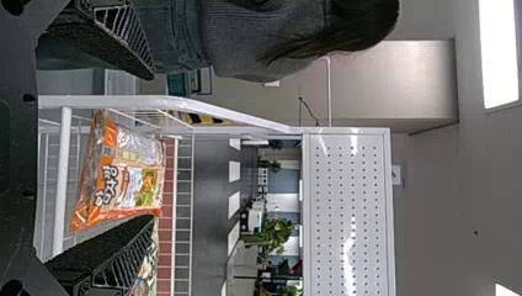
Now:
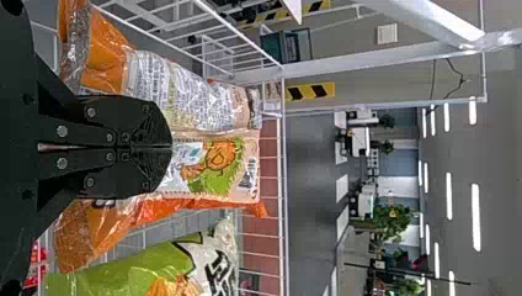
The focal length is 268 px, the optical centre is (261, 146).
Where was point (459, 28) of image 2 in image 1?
[275, 127]
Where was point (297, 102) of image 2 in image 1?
[196, 125]
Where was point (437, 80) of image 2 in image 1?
[302, 119]
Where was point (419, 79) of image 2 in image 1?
[293, 117]
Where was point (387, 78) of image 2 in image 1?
[271, 114]
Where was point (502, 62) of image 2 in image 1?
[344, 112]
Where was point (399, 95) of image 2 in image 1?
hidden
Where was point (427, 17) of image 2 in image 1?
[259, 125]
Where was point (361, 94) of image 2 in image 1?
hidden
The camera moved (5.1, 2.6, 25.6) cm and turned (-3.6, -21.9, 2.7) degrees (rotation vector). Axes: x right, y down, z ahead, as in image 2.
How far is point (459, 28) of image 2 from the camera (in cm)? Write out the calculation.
In image 1: (275, 127)
Lens distortion: small
With the camera's turn undone = (275, 127) rotated by (3.6, 21.9, -2.7) degrees = (384, 104)
Parallax in y = 104 - 28 = 76 px
Pixels from centre = 104 - 146 = -42 px
Depth = (focal length * move down - pixels from centre * move ahead) / parallax = (268 * 2.6 - (-42) * 25.6) / 76 = (696.8 - (-1075.2)) / 76 = 1772 / 76 = 23.3 cm
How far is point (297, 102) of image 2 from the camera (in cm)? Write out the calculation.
In image 1: (196, 125)
Lens distortion: small
With the camera's turn undone = (196, 125) rotated by (3.6, 21.9, -2.7) degrees = (299, 109)
Parallax in y = 109 - 102 = 7 px, too small to triangulate
Estimated depth ≈ 212.1 cm
